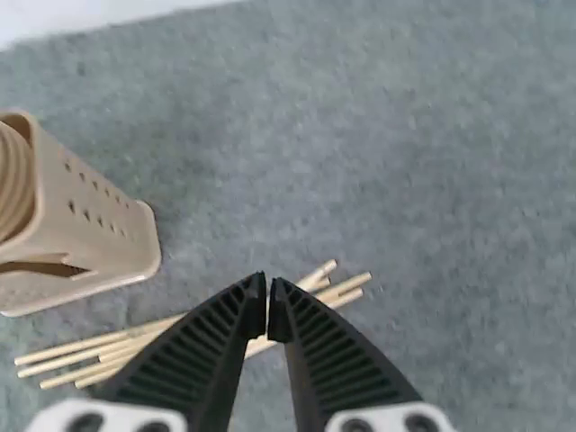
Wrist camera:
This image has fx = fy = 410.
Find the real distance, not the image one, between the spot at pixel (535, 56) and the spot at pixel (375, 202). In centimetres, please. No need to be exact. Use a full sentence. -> A string stretched from the spot at pixel (535, 56) to the spot at pixel (375, 202) would measure 19 cm.
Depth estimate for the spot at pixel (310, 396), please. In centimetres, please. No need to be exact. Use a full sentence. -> The distance between the lens and the spot at pixel (310, 396) is 8 cm.
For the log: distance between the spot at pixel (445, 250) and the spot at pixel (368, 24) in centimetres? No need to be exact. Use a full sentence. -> The distance from the spot at pixel (445, 250) to the spot at pixel (368, 24) is 21 cm.
